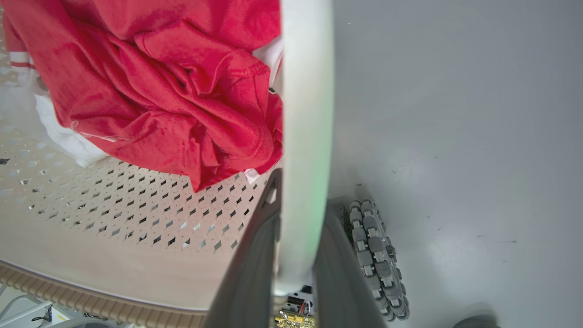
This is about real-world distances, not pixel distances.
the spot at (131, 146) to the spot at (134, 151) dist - 0.2 inches
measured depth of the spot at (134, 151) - 7.0 inches
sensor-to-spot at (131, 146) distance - 6.9 inches
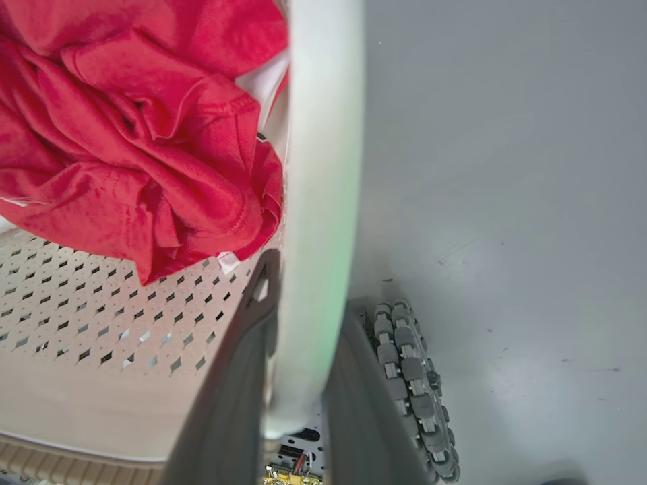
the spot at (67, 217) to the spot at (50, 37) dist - 3.4 inches
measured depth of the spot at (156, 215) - 6.7 inches
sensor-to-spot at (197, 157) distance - 6.7 inches
